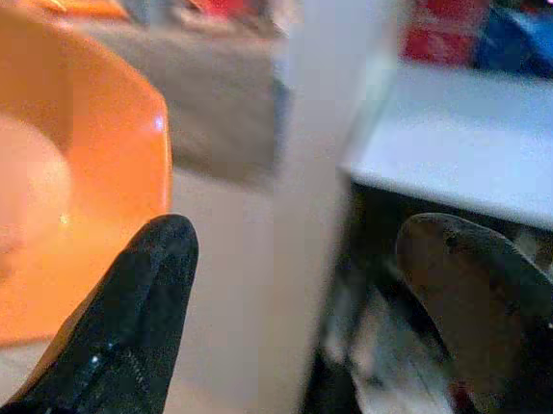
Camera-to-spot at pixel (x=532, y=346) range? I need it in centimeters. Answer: around 6 centimeters
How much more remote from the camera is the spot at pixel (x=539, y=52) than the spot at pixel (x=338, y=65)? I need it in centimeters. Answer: around 47 centimeters
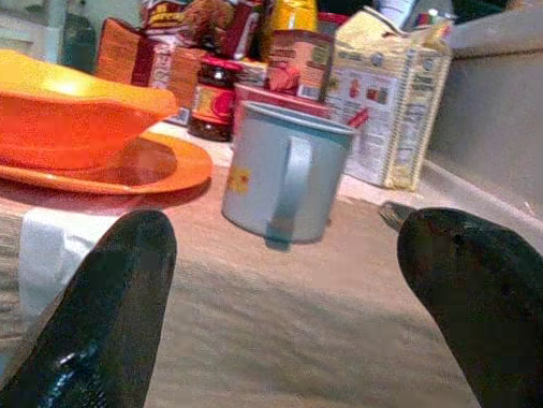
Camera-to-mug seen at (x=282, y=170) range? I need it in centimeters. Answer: around 27 centimeters
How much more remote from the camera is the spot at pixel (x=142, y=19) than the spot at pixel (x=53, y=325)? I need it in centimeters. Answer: around 55 centimeters
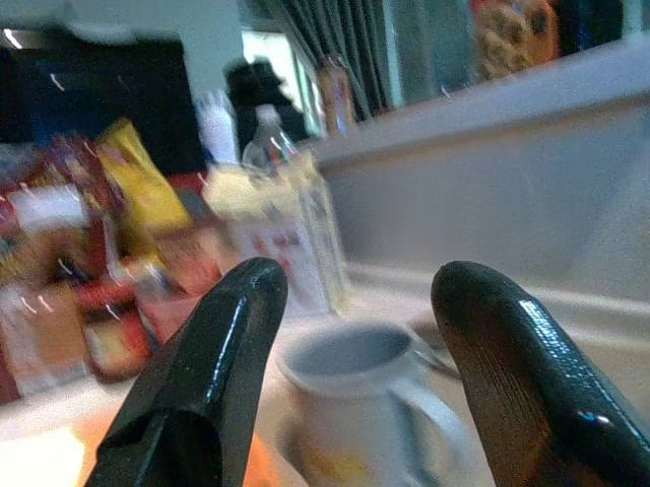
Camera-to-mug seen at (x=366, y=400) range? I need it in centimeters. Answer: around 22 centimeters
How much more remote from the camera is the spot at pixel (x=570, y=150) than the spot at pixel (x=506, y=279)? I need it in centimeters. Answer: around 27 centimeters
